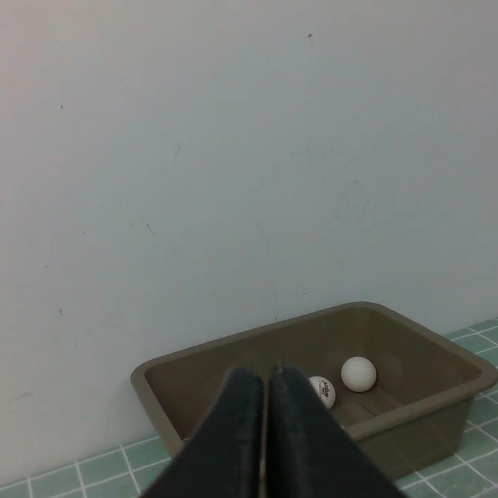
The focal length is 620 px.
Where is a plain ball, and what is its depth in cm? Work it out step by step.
Pixel: (357, 369)
Edge pixels: (341, 374), (376, 374)
Size in the image = 376 - 341 = 35 px
True size: about 4.0 cm
Distance = focal length * true size / size in the image = 620 * 4.0 / 35 = 70.9 cm
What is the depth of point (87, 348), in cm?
64.8
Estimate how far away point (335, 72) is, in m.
0.682
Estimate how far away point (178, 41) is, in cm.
60.2
